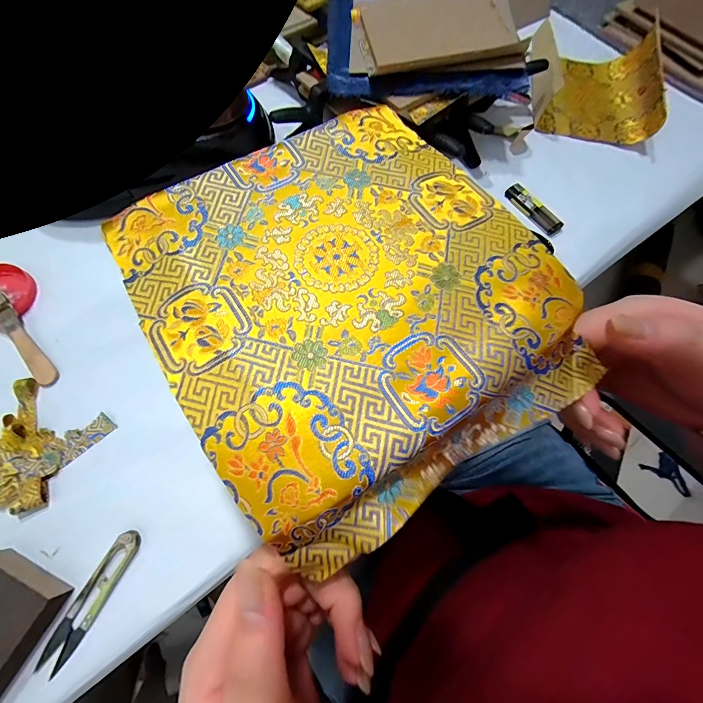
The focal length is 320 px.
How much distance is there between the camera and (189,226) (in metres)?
0.165

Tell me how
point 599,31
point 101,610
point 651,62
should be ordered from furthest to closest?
point 599,31, point 651,62, point 101,610

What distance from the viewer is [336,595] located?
0.149m

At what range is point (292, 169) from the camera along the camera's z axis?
0.182 m

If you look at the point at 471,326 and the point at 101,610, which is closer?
the point at 471,326

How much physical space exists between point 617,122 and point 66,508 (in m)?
0.811

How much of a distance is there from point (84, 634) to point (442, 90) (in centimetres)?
62.6

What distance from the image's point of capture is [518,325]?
0.148 meters

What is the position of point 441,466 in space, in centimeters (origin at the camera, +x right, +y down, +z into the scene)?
(4.3, 5.5, 15.3)

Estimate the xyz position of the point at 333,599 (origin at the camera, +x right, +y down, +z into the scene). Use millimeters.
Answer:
(-9, 116, 148)

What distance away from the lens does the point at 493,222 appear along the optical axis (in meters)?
0.171

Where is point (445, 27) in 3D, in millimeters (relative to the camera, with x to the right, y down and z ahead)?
(116, -400, 391)

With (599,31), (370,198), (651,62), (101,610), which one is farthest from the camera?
(599,31)

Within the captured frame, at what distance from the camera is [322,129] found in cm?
19.1

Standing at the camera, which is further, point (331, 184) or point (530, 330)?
point (331, 184)

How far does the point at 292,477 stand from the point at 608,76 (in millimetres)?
751

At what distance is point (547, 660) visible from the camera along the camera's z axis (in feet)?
0.567

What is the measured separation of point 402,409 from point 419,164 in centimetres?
14.5

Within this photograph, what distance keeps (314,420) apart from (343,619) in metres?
0.095

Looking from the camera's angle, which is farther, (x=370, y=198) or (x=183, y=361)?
(x=370, y=198)

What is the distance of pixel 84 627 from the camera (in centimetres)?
24.6

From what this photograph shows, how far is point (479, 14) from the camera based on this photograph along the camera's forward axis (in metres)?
0.404

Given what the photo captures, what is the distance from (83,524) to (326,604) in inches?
10.05
